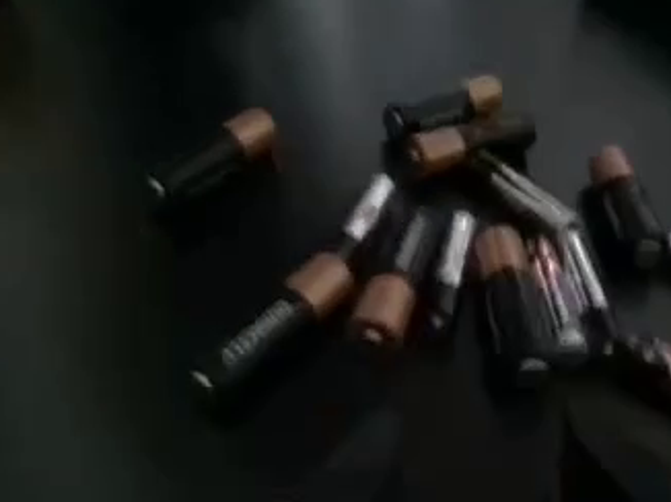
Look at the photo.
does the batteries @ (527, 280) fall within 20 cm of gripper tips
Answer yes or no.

Yes

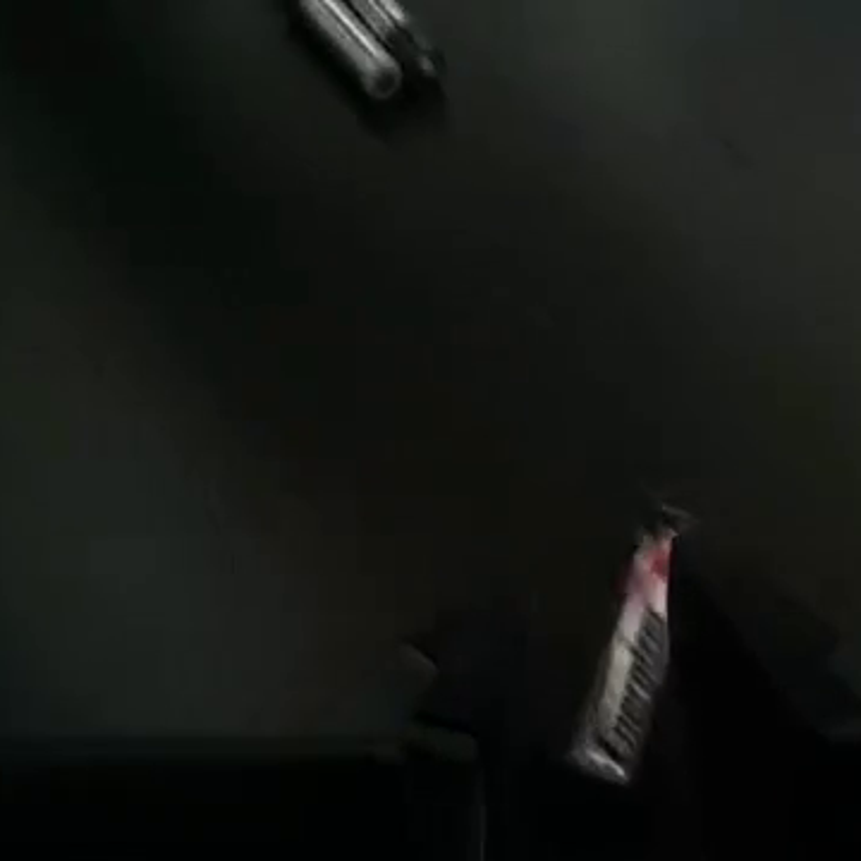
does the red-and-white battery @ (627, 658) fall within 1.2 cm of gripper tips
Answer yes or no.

No

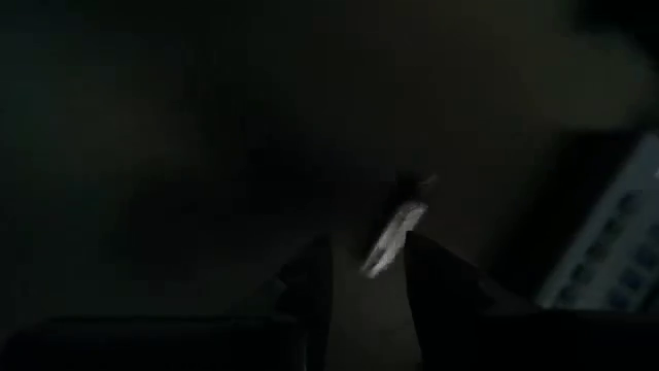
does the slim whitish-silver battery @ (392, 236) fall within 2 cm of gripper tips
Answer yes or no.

No

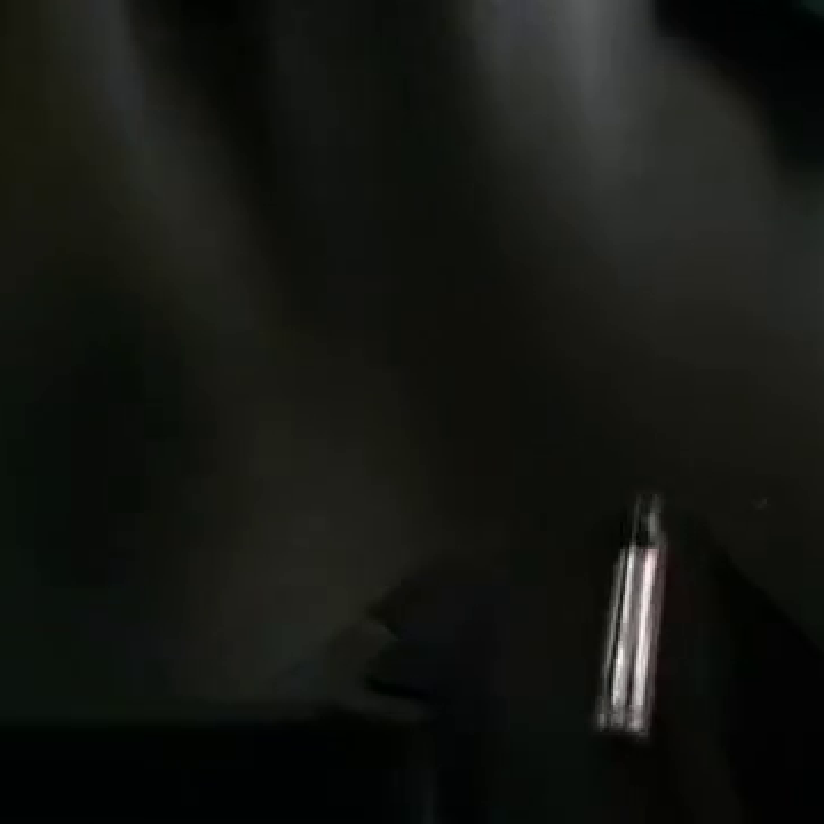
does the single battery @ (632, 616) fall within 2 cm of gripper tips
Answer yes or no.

No

